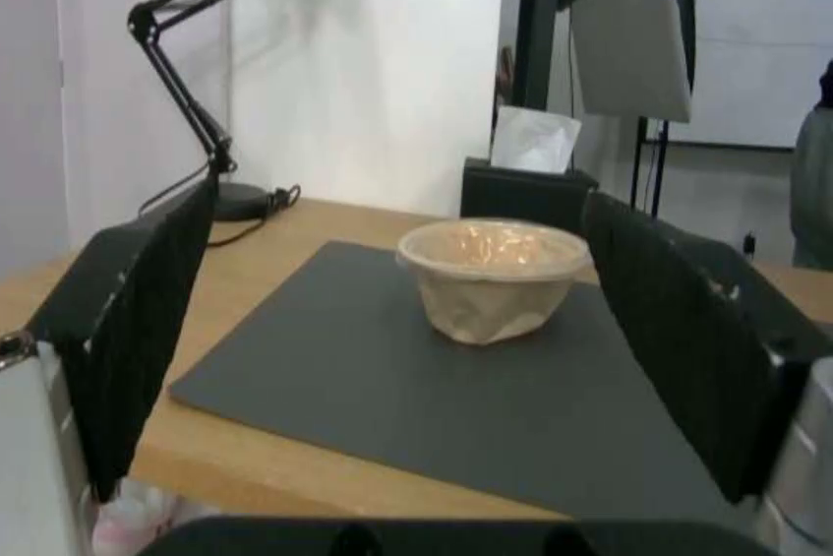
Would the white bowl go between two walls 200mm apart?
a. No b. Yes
b
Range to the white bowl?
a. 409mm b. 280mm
a
